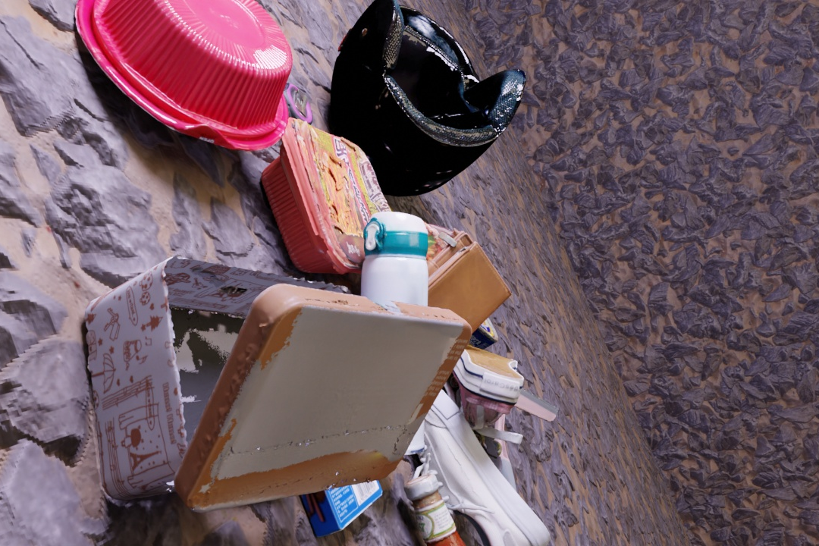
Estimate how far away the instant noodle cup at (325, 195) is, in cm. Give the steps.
Edge pixels: (355, 144), (296, 266)
Actual span across the line of sight ≈ 14.3 cm
Apparent span = sqrt((355 - 296)^2 + (266 - 144)^2) = 136 px
Focal length ≈ 700 px
Depth = focal length * actual span / apparent span = 700 * 14.3 / 136 = 73.6 cm
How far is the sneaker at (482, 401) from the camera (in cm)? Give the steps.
Edge pixels: (487, 351), (487, 438)
Actual span across the line of sight ≈ 10.2 cm
Apparent span = 438 - 351 = 87 px
Depth = focal length * actual span / apparent span = 700 * 10.2 / 87 = 82.1 cm
